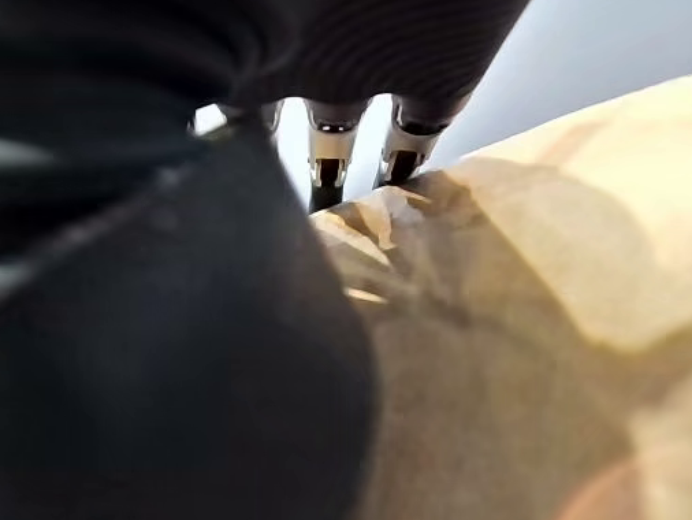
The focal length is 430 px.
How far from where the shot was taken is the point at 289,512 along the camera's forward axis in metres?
0.07

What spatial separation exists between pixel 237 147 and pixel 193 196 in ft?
0.05

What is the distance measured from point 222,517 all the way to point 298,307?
0.119 feet

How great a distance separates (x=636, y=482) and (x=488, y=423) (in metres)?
0.03

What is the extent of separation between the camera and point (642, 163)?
0.433 feet

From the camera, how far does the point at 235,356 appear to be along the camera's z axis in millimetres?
64

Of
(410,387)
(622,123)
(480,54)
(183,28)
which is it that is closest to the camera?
(183,28)

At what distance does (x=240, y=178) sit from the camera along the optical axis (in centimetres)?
7.2

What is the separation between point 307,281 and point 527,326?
6.5cm

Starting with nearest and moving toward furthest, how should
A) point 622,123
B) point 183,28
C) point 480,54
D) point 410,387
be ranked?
1. point 183,28
2. point 480,54
3. point 410,387
4. point 622,123

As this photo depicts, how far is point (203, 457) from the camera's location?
0.06 m

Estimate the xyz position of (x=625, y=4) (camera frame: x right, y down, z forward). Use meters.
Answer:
(0.105, -0.096, 0.185)

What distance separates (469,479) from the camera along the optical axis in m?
0.10

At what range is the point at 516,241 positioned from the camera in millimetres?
130

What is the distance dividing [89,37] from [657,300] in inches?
4.93

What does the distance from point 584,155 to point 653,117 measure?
0.075 feet

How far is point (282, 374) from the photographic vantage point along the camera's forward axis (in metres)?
0.07

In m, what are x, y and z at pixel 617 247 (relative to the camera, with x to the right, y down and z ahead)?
(0.069, -0.003, 0.121)

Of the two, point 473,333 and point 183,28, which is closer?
point 183,28

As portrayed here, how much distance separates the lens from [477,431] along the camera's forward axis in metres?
0.10

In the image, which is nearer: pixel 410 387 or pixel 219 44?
pixel 219 44

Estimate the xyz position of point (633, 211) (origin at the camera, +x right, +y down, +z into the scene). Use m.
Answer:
(0.075, -0.012, 0.125)

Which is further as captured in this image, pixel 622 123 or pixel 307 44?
pixel 622 123
